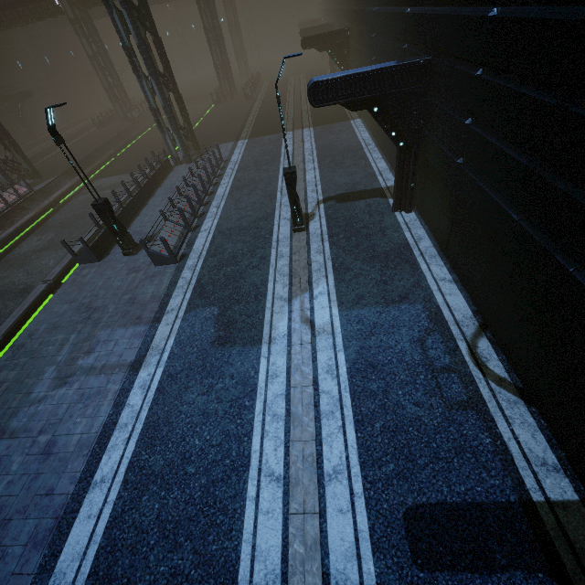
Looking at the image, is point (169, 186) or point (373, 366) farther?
point (169, 186)

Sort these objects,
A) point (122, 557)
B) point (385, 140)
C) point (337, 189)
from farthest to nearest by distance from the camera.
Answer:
point (385, 140)
point (337, 189)
point (122, 557)

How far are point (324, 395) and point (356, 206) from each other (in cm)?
879

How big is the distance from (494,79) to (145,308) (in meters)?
11.2

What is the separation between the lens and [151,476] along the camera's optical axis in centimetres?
624

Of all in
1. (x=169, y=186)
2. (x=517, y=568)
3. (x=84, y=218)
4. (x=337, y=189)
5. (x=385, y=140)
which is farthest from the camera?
(x=84, y=218)

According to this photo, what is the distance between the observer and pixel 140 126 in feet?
118

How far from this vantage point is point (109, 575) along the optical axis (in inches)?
204

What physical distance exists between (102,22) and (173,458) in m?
78.7

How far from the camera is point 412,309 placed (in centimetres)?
826

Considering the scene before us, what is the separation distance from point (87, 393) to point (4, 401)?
260 cm

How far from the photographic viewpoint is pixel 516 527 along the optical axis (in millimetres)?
4750

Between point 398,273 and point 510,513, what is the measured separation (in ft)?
20.4

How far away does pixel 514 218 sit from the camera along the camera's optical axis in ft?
18.5

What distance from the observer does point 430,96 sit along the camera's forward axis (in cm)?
891

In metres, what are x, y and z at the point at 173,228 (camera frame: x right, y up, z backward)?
(-5.31, 2.87, -13.03)

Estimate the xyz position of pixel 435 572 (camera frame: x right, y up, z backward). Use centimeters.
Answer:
(222, -435, -454)

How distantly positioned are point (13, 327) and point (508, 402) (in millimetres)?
16299

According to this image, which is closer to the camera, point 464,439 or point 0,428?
point 464,439

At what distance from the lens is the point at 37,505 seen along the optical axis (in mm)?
6211

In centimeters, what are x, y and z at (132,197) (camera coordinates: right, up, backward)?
(-871, 514, -1588)

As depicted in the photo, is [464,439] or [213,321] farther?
[213,321]

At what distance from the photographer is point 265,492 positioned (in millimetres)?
5688
